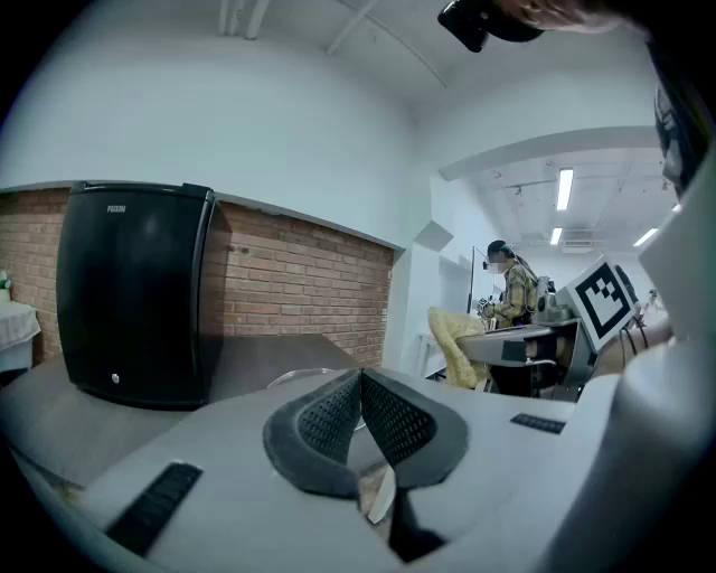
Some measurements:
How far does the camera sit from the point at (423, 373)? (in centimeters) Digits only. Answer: 140.8
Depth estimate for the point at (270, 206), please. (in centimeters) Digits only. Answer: 72.6
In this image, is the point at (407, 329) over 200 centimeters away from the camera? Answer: no
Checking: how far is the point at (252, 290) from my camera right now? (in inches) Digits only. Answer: 31.3
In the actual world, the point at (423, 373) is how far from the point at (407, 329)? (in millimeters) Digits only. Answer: 551
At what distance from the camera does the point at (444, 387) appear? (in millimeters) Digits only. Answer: 69
